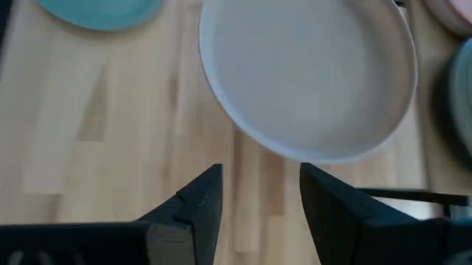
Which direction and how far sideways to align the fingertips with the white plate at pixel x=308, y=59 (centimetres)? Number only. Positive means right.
+4.9
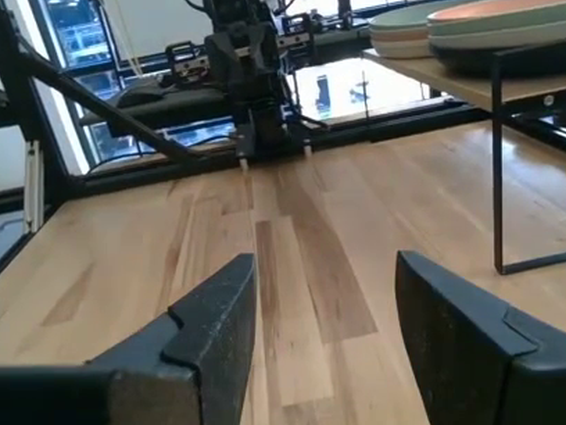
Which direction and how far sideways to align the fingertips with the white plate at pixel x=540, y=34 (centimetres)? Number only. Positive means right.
+17.5
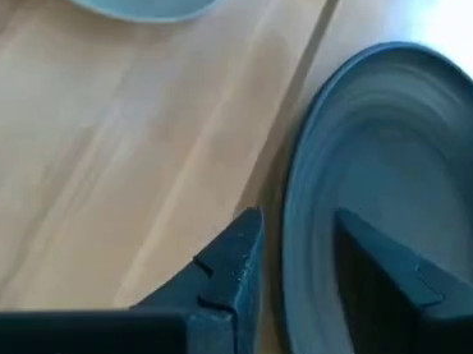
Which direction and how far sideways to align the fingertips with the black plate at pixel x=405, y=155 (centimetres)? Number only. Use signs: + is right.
+6.2
